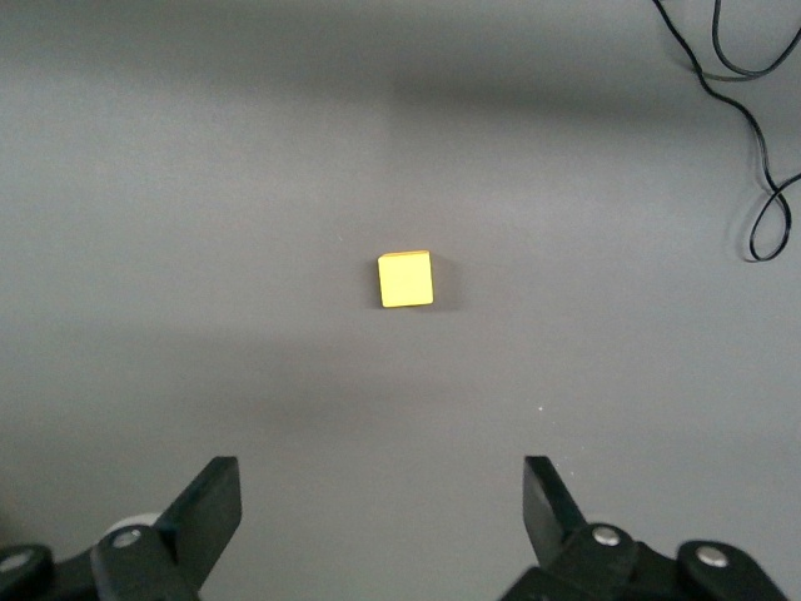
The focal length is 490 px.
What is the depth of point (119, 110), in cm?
51.3
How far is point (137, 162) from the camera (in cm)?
52.0
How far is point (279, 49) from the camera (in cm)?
49.6
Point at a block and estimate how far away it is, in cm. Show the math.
Location: (404, 272)
Opposite edges: (403, 251), (408, 306)
Size in pixels = √((408 − 403)² + (306 − 251)²) = 55 px
Actual size ≈ 5.4 cm
Distance = focal length × actual size / size in pixels = 490 × 5.4 / 55 = 48.1 cm
